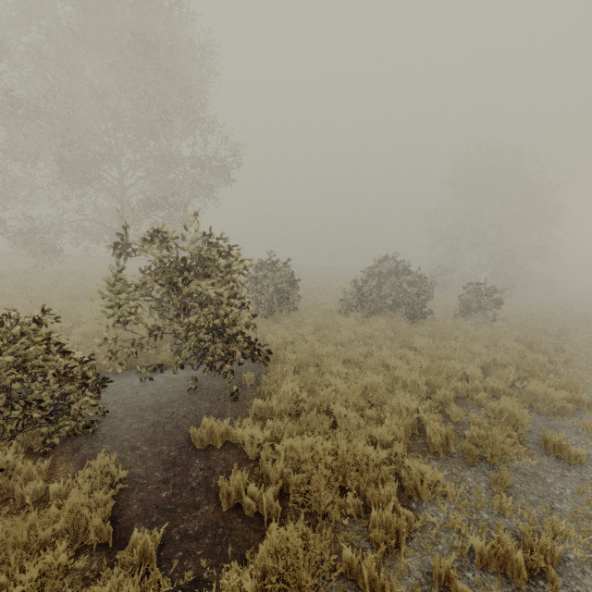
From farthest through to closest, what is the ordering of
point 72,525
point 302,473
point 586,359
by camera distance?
1. point 586,359
2. point 302,473
3. point 72,525

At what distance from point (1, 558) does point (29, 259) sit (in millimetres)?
33854

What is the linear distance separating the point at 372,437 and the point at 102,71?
2547cm

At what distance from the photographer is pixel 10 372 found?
364 centimetres

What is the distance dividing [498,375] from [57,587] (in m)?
9.52

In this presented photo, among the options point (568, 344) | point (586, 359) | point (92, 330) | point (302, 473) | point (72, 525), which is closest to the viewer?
point (72, 525)

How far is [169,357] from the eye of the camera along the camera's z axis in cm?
789

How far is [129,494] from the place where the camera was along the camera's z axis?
388 cm

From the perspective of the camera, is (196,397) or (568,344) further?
(568,344)

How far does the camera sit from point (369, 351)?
9.89 metres

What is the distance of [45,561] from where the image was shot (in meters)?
2.53

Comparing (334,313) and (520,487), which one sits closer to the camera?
(520,487)

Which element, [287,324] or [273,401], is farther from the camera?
[287,324]

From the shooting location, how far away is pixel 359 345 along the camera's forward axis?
10.4m

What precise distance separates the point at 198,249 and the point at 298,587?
566 centimetres

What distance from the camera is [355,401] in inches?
231

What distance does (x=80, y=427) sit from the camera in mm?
4199

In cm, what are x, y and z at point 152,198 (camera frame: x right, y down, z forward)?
(-1118, -758, 2300)

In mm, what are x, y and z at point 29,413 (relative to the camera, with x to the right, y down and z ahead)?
(-3280, 1438, 3639)

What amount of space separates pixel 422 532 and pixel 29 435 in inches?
221

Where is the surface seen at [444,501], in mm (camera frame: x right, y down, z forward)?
(1922, 2664, 3832)
